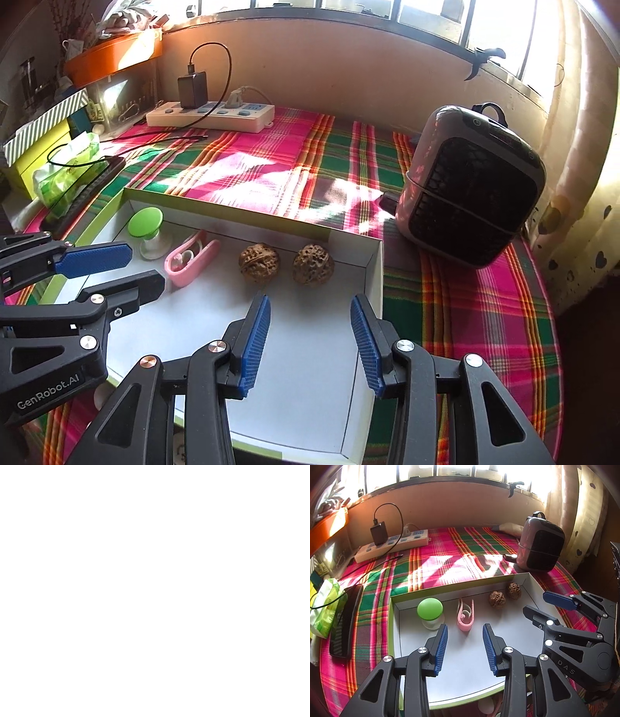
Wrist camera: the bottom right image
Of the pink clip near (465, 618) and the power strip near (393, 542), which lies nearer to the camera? the pink clip
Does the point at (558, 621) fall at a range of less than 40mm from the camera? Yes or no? no
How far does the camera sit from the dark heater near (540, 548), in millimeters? 202mm
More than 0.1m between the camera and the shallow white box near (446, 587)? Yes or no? yes
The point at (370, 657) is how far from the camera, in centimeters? 11.9cm
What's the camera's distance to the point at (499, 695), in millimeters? 108mm
